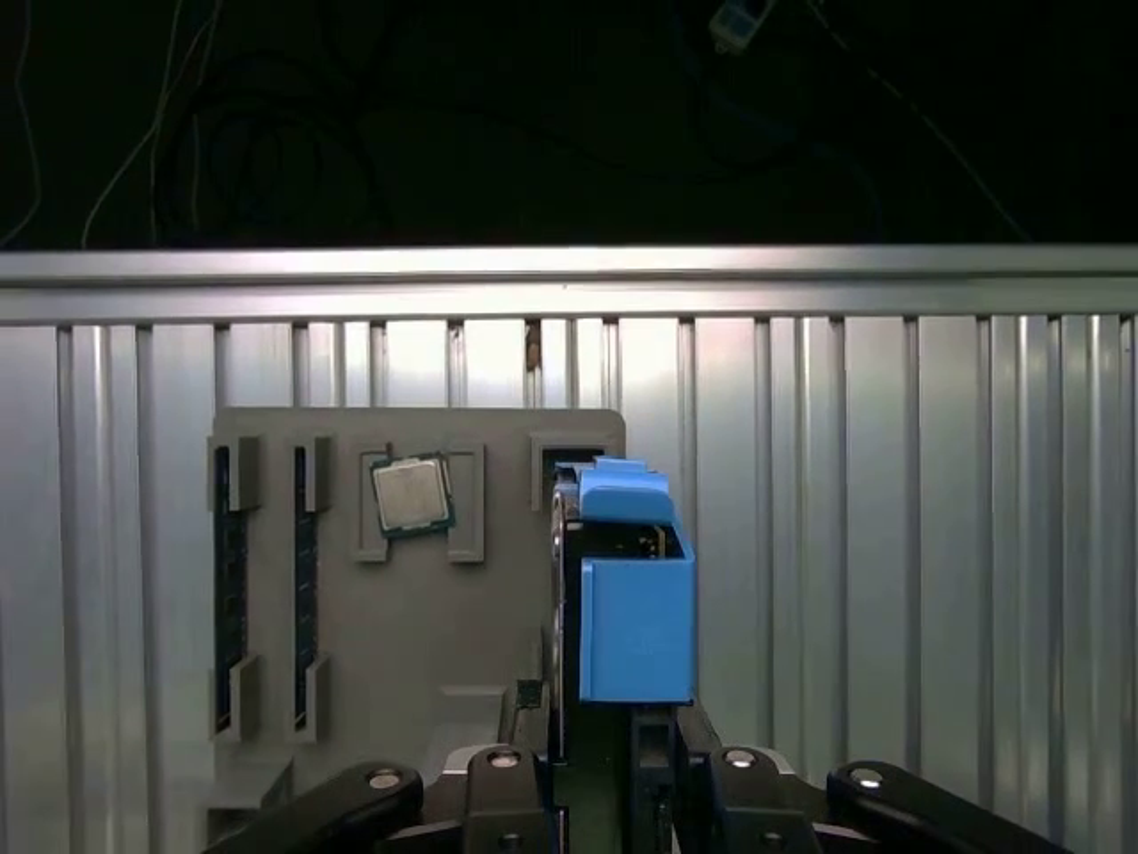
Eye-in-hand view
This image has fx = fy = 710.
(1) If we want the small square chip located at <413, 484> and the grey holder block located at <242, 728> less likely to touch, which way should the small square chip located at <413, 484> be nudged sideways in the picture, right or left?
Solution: right
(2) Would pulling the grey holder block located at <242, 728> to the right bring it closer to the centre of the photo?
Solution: yes
